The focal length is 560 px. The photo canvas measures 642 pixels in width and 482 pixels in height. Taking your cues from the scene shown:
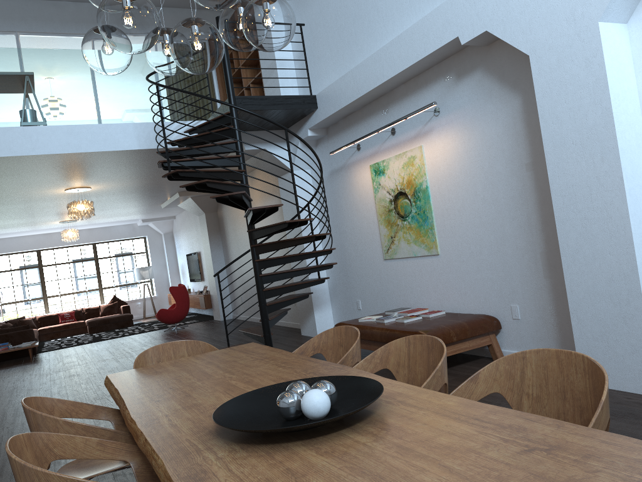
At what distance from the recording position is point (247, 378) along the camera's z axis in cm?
269

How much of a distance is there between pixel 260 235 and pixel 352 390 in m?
4.71

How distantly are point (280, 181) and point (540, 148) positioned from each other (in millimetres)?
4862

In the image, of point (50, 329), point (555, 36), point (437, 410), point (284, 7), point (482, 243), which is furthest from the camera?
point (50, 329)

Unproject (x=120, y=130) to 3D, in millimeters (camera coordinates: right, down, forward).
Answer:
(-2647, -1450, 7325)

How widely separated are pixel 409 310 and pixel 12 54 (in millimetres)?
5747

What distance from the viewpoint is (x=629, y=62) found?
3849 mm

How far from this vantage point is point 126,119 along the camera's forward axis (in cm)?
743

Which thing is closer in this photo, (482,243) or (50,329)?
(482,243)

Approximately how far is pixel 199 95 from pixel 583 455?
5441mm

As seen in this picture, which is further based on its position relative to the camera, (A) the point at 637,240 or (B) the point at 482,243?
(B) the point at 482,243

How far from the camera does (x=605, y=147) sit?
12.5ft

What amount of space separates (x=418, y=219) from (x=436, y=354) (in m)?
3.80

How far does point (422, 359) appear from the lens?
268 centimetres

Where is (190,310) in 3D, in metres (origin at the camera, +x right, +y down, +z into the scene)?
(-3.99, 2.12, 16.99)

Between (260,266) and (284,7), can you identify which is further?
(260,266)

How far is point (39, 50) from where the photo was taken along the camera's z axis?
702 centimetres

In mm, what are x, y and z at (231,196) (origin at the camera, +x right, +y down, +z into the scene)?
(-979, -481, 6050)

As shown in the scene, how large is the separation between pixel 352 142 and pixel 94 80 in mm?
3501

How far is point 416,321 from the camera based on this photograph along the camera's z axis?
5.60 meters

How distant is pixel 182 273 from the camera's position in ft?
57.0

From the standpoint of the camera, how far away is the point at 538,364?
2063 millimetres

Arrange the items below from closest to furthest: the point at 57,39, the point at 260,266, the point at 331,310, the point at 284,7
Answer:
the point at 284,7 → the point at 260,266 → the point at 331,310 → the point at 57,39
